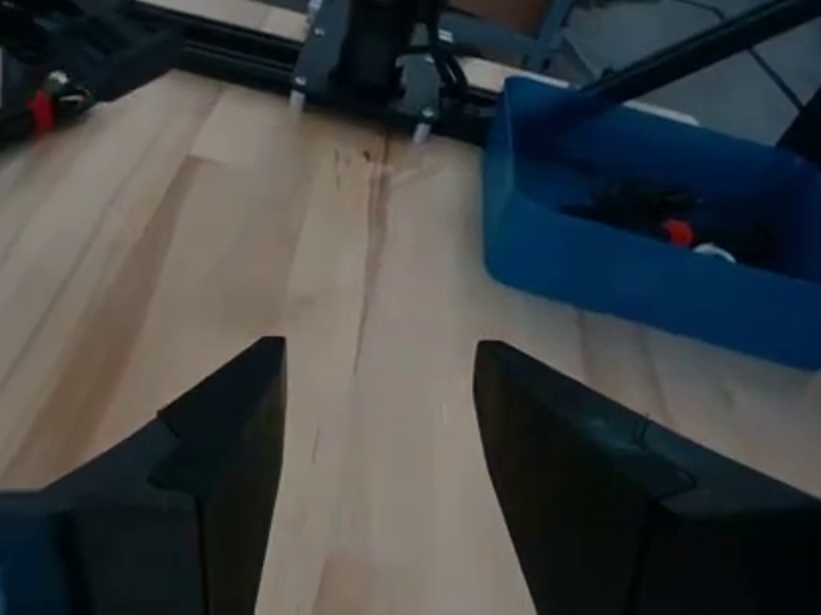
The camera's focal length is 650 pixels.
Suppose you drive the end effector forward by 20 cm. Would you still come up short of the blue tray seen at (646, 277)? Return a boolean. true
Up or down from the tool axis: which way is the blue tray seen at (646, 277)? Move the gripper down.
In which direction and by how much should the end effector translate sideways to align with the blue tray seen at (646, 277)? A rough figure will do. Close to 18 cm to the right.
